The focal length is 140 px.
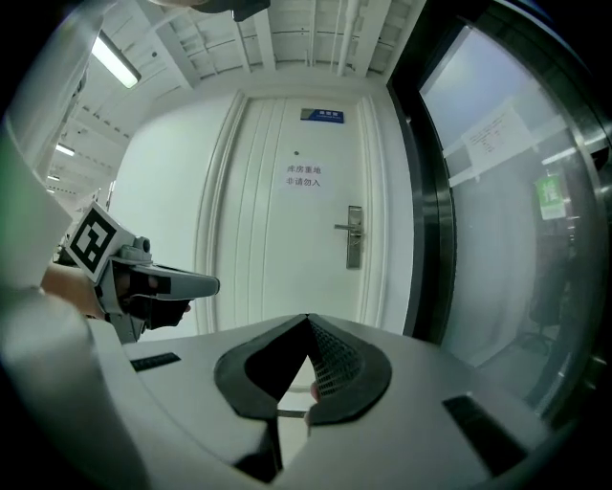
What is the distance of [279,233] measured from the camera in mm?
737

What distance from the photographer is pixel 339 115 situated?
77.4 centimetres

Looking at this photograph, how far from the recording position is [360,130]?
2.496ft

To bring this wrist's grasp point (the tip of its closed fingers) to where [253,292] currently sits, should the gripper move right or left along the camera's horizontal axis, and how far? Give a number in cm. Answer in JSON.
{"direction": "left", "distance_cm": 28.0}

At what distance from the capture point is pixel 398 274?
0.699 meters

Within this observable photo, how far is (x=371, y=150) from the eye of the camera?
722mm

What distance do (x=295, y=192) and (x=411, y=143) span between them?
2.697ft

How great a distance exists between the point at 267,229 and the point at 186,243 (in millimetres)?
483

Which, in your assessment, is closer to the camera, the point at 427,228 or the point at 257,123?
the point at 427,228

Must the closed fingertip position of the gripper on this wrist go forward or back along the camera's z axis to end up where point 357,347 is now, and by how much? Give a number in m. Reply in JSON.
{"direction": "back", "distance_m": 0.043}

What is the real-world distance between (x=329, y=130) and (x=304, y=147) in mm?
215

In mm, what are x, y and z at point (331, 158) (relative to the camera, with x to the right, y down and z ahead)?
(137, -498, 760)

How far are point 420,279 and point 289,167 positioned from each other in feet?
3.132

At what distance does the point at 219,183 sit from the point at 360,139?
0.900 meters

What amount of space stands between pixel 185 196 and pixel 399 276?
1.311 meters

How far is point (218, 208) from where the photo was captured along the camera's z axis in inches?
28.28

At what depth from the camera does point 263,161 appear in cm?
75.5

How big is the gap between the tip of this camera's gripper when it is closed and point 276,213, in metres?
0.687

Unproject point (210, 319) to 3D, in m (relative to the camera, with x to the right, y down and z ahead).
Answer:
(-0.548, 0.425, 0.671)

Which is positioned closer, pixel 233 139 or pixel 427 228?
pixel 427 228

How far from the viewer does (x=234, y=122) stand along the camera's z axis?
0.732m

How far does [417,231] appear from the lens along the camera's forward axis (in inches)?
27.49

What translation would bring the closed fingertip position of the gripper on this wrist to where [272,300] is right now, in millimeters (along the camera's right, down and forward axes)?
(-181, 248, 613)

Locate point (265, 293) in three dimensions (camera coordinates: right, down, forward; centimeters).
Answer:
(-22.3, 26.0, 72.1)
